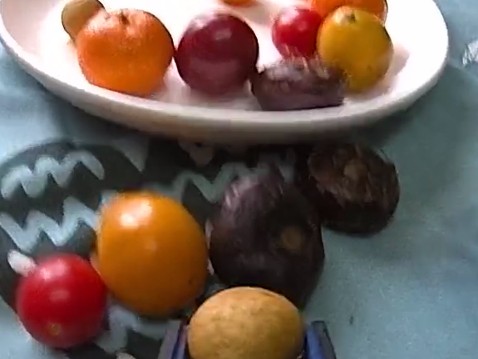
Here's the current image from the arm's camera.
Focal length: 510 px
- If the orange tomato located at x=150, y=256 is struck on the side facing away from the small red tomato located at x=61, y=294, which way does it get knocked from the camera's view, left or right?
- Left.
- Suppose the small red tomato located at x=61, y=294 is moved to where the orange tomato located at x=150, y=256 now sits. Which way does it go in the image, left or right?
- Right.
